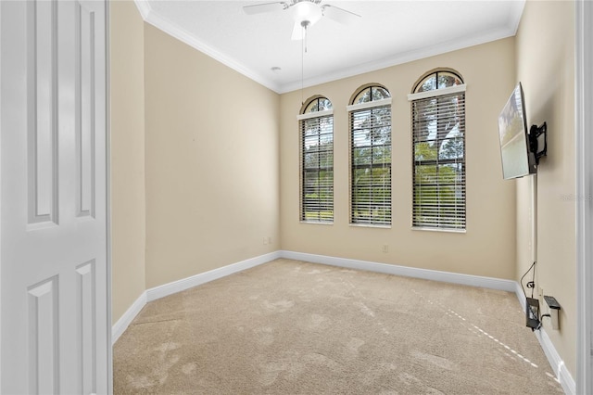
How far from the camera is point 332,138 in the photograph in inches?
195

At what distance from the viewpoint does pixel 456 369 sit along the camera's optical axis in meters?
1.94

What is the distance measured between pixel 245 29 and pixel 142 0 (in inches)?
42.8

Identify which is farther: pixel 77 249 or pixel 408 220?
pixel 408 220

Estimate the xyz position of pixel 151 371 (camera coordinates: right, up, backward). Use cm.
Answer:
(-97, -116, -194)

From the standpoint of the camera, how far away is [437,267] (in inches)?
156

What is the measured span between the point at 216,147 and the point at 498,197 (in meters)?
3.69

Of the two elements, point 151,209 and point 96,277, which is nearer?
point 96,277

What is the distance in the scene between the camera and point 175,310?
2.95 meters

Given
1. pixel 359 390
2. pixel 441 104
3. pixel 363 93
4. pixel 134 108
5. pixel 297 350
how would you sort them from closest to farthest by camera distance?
pixel 359 390
pixel 297 350
pixel 134 108
pixel 441 104
pixel 363 93

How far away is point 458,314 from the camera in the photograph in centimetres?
283

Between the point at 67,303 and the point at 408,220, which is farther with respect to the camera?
the point at 408,220

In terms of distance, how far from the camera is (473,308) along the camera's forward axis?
2979 millimetres

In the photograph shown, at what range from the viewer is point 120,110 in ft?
8.43

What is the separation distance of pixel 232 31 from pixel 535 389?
167 inches

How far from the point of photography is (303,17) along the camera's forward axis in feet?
8.98

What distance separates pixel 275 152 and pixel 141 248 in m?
2.94

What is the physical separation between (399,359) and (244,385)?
3.59 feet

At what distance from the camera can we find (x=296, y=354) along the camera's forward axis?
213 cm

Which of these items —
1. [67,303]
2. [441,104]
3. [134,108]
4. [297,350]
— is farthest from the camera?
[441,104]

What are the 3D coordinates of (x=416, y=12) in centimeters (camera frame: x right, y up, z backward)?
(132, 204, -320)

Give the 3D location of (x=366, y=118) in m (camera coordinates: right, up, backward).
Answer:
(1.11, 1.26, -4.61)

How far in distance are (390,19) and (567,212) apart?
2.71 meters
